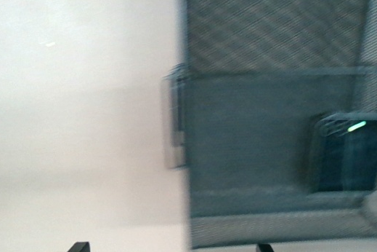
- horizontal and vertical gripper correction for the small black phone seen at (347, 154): right 16 centimeters and up 4 centimeters
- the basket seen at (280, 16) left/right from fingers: right 12 centimeters
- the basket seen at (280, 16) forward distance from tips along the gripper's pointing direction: 21 centimeters
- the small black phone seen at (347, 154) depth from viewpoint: 27 centimeters
